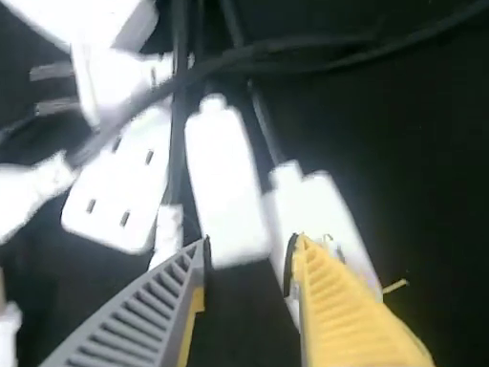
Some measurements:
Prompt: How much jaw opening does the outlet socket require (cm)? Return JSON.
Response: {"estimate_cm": 3.0}

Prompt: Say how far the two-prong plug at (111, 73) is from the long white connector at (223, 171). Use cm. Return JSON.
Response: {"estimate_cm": 5.2}

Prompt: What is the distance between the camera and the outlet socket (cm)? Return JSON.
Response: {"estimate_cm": 15.5}

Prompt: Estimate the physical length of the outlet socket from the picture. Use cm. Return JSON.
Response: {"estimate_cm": 4.7}

